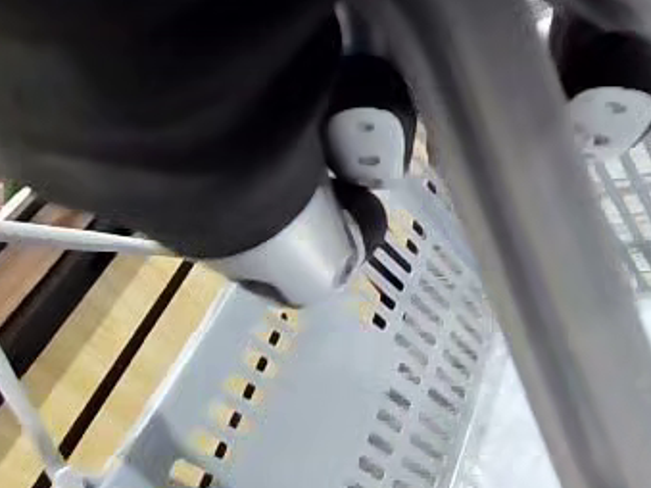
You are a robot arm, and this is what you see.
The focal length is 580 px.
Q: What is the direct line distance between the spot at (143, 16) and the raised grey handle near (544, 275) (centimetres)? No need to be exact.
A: 5 centimetres
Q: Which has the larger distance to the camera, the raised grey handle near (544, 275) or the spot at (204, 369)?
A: The spot at (204, 369)
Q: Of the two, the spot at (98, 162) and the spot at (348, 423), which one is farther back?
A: The spot at (348, 423)
